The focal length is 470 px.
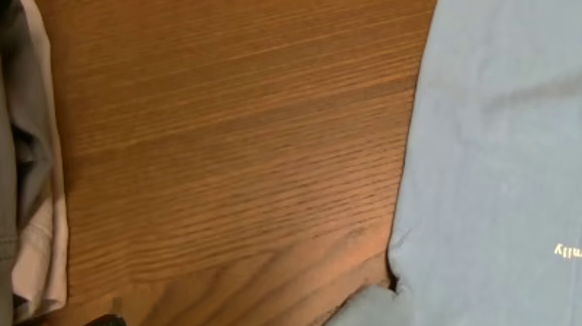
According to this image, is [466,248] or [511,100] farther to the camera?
[511,100]

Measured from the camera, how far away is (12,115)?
0.824 ft

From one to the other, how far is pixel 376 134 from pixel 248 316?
140 millimetres

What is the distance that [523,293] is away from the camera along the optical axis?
0.28 meters

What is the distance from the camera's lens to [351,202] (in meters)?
0.30

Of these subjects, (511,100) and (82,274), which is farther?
(511,100)

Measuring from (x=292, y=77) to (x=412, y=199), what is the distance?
11.5cm

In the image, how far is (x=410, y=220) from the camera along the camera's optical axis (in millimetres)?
293

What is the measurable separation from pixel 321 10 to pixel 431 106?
10.5 cm

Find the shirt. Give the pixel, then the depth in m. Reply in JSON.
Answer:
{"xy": [546, 132], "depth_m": 0.309}

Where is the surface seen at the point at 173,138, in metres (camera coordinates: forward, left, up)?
(0.313, 0.073, 0.015)

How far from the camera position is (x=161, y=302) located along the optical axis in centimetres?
28.3

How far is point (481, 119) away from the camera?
31.3cm

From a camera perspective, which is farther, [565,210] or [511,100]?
[511,100]

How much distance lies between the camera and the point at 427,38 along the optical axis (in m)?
0.33

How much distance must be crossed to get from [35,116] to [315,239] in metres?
0.16

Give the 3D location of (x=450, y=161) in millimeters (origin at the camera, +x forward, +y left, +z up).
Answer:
(304, -107, 1)

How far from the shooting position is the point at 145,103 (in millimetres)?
321
